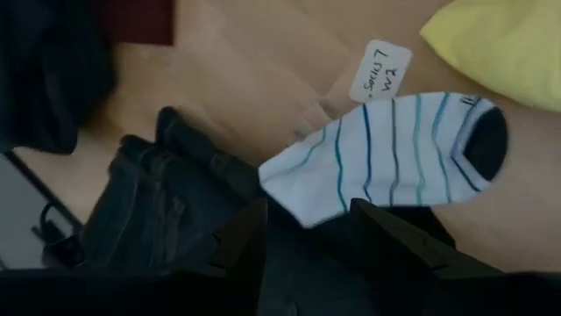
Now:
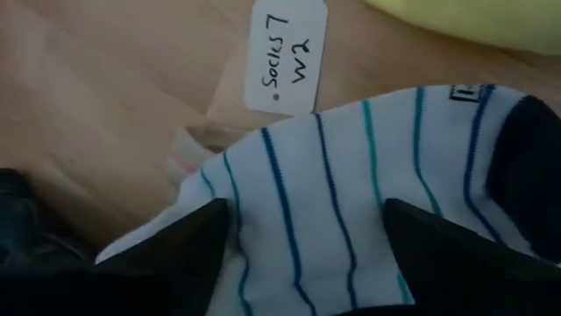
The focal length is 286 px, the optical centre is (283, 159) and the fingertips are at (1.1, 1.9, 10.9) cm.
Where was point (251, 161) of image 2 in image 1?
[353, 124]
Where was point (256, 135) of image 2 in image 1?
[359, 109]
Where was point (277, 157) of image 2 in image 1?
[369, 122]
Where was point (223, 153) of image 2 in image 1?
[339, 119]
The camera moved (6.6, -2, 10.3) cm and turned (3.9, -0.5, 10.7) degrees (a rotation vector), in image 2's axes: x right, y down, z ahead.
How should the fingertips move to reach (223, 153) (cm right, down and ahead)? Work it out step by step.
In image 1: (339, 119)
Lens distortion: small
Corrected for the turn = (339, 119) rotated by (-3.9, 0.5, -10.7) degrees = (335, 129)
Parallax in x = 335 - 223 = 112 px
Pixels from centre = 335 - 283 = 52 px
Depth = (focal length · move right - pixels from centre · move ahead) / parallax = (286 · 6.6 - 52 · 10.3) / 112 = (1887.6 - 535.6) / 112 = 1352 / 112 = 12.1 cm
Right of the camera = (x - centre x) · depth / focal length = (223 - 283) · 12.1 / 286 = -2.5 cm
Down from the camera = (y - centre y) · depth / focal length = (153 - 159) · 12.1 / 286 = -0.3 cm
From the fingertips = (right, down, depth) - fingertips = (-2.5, -0.3, 12.1) - (1.1, 1.9, 10.9) = (-3.6, -2.2, 1.2) cm
Between the fingers? no
